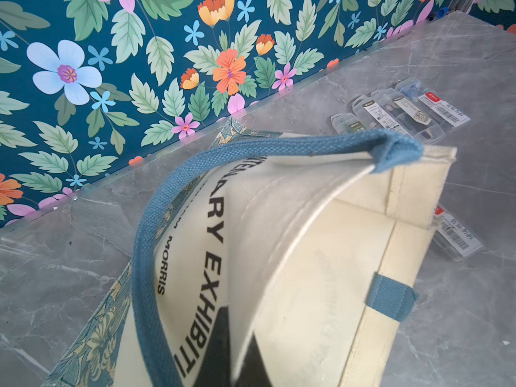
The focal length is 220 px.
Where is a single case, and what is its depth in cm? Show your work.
Pixel: (455, 231)
Opposite edges: (440, 248), (462, 223)
Size in pixels = sqrt((462 - 440)^2 + (248 - 223)^2) = 33 px
Physical size ≈ 4.9 cm
Depth = focal length * physical size / size in pixels = 220 * 4.9 / 33 = 32.7 cm
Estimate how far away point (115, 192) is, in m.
0.448
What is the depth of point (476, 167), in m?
0.340
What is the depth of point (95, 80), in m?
0.350
